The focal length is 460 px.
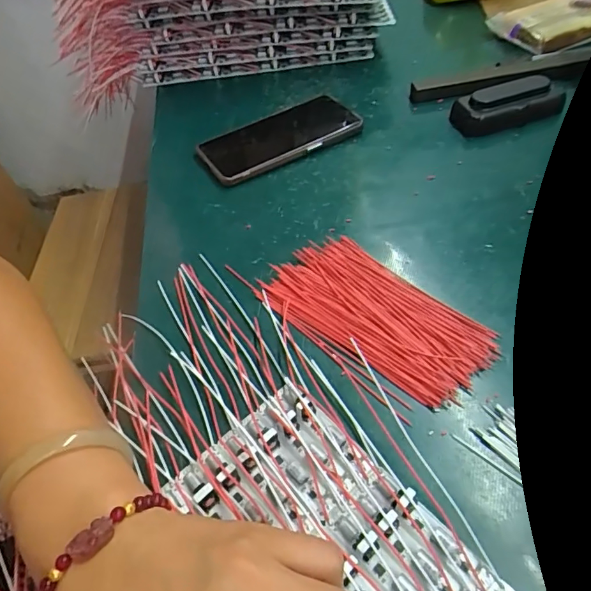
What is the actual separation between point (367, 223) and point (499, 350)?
14.8cm

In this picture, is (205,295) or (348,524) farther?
(205,295)

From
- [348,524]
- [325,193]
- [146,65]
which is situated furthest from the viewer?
[146,65]

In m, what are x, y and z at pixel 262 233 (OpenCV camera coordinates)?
(-0.028, -0.053, 0.395)

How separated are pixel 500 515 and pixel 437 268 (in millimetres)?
176

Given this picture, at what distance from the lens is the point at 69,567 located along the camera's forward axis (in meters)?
0.184

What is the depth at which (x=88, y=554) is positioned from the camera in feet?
0.605

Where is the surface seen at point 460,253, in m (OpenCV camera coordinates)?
(0.130, -0.033, 0.362)

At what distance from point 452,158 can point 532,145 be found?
0.080 metres

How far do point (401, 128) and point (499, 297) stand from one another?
23.4 centimetres

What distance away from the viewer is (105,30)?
57.0 cm

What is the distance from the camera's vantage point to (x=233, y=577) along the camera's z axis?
0.164m

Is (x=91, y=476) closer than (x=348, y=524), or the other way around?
(x=91, y=476)

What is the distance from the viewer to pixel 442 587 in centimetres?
22.1

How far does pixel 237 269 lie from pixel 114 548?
22.2cm

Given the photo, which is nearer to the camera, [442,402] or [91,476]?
[91,476]

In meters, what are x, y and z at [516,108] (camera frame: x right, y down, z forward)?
(0.214, -0.182, 0.446)

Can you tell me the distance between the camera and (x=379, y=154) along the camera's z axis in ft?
1.475

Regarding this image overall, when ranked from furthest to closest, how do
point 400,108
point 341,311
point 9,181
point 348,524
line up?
point 9,181 > point 400,108 > point 341,311 > point 348,524

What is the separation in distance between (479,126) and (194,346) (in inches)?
13.71

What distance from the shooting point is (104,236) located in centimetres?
74.2

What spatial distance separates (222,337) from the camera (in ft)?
1.067

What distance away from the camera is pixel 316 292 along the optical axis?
0.338 m
